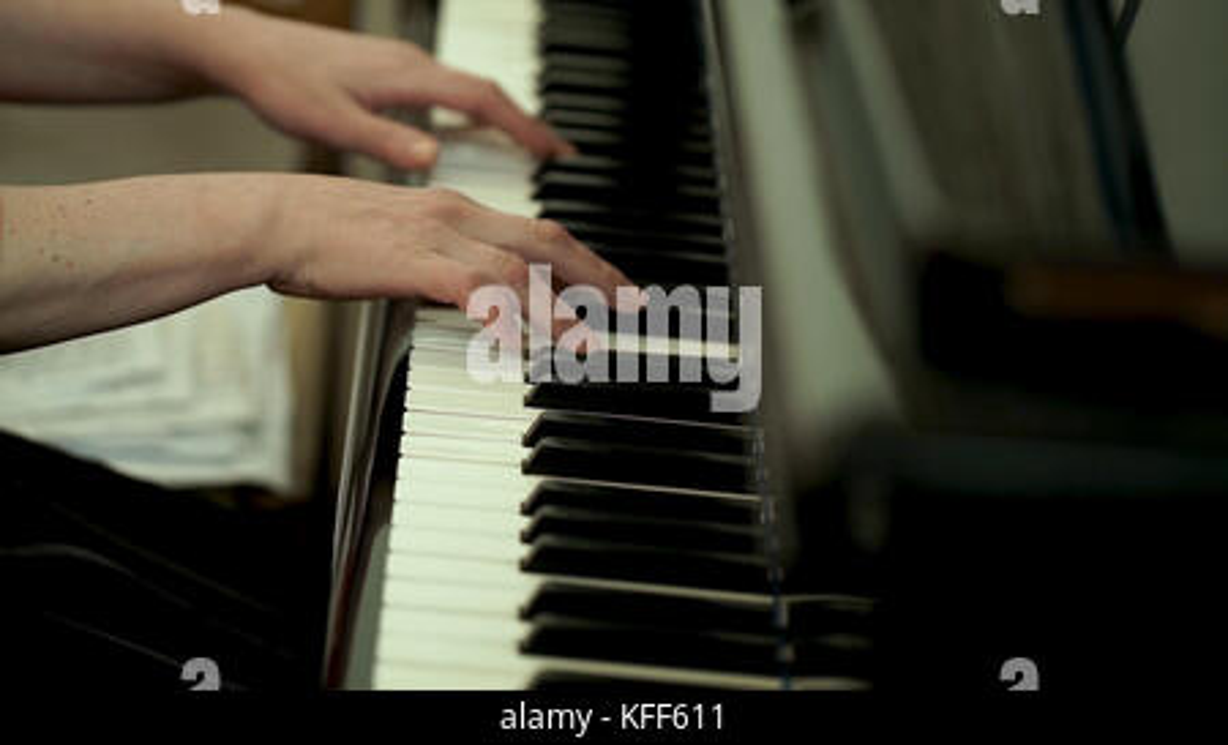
> Can u tell how long the black piano key at pixel (653, 645) is
Tell me briefly.
Somewhere around 9.0 cm.
> What's the z-distance of the black piano key at pixel (653, 645) from the camera? Tell me briefly.
It's roughly 86.0 cm from the lens.
